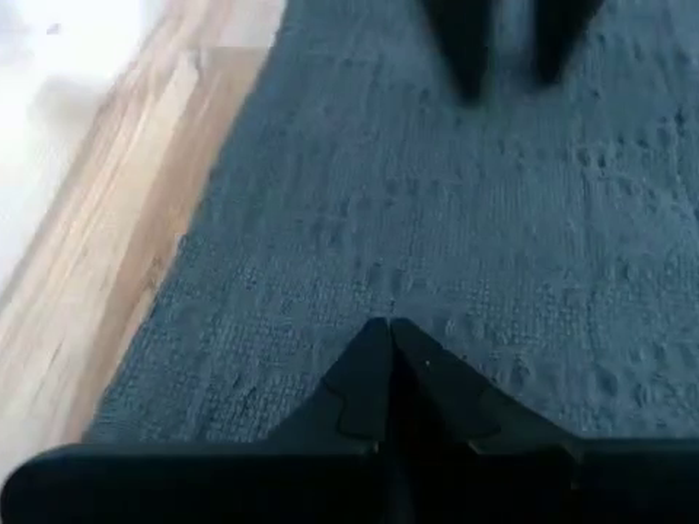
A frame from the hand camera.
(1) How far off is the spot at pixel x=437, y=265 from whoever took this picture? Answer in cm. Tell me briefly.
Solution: Looking through the camera, the spot at pixel x=437, y=265 is about 12.0cm away.
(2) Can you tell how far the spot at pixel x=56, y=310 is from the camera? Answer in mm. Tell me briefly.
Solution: Seen from the camera, the spot at pixel x=56, y=310 lies at a depth of 121mm.
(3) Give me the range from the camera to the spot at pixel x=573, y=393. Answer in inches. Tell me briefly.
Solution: The spot at pixel x=573, y=393 lies at roughly 4.1in from the camera.
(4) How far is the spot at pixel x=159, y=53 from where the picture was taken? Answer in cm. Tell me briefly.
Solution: The estimated depth of the spot at pixel x=159, y=53 from the camera is 18.0cm.
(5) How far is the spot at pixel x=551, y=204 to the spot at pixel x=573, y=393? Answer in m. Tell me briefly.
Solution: The distance separating the spot at pixel x=551, y=204 and the spot at pixel x=573, y=393 is roughly 0.051m.
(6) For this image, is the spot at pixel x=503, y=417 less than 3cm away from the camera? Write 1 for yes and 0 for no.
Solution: 0
